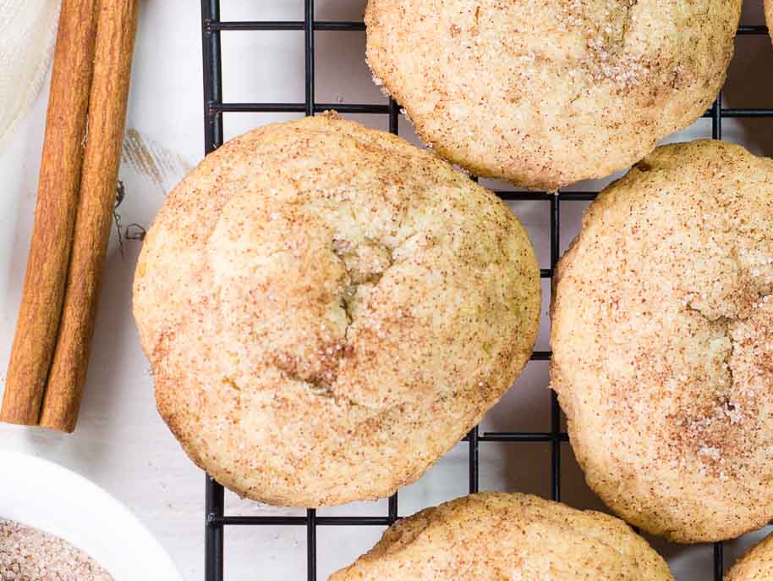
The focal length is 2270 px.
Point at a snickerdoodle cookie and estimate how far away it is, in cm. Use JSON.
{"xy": [331, 312], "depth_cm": 32.8}
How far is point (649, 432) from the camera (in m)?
0.342
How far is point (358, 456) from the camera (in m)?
0.336
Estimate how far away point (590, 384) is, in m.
0.345
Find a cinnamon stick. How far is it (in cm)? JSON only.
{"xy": [97, 156], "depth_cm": 37.7}
